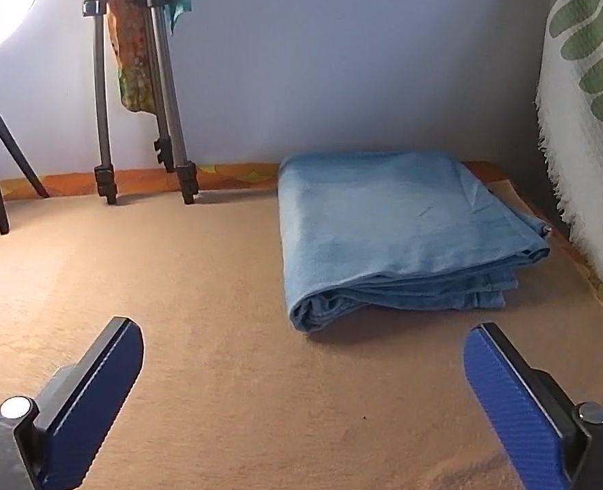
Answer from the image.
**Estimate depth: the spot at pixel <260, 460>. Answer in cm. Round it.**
about 25 cm

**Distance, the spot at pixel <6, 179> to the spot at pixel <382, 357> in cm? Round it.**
about 65 cm

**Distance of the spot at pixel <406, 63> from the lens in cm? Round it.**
about 54 cm

